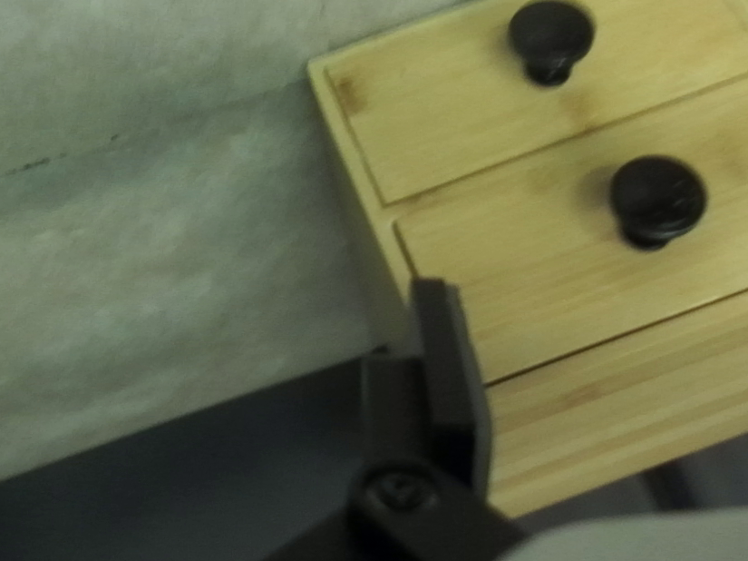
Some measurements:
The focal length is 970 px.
Would a 5 centimeters slot accommodate the round black knob near [548, 24] widthwise? (yes/no)
=> Yes.
Please tell me the depth of the round black knob near [548, 24] as seen from the camera.
=> 34.8 centimeters.
